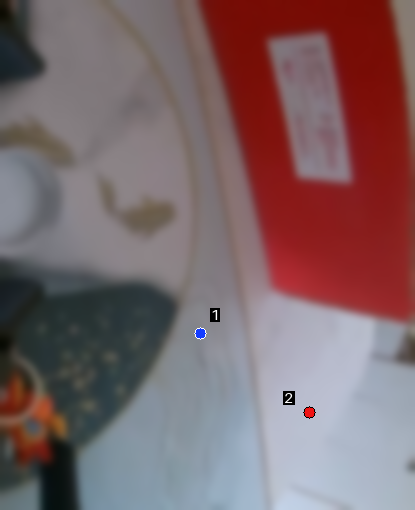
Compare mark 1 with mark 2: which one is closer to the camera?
mark 1
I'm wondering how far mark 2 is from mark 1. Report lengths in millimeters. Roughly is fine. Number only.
251
